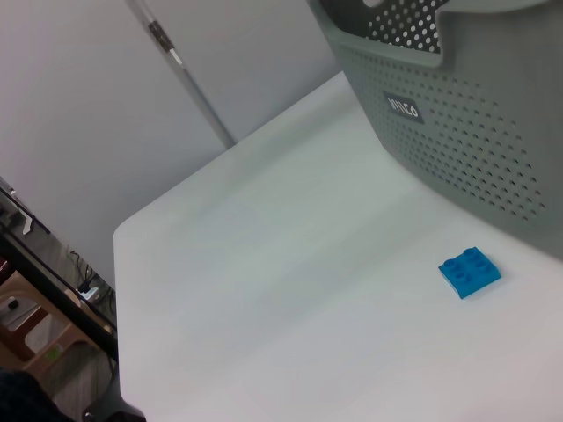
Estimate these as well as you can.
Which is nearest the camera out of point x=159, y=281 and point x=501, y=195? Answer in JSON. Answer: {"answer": "point x=501, y=195"}
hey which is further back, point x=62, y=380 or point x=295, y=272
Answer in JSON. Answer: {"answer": "point x=62, y=380"}
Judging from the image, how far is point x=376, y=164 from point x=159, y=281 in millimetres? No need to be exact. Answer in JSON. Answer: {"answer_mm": 278}
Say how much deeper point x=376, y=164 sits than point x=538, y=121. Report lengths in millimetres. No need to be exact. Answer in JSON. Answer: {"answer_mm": 293}
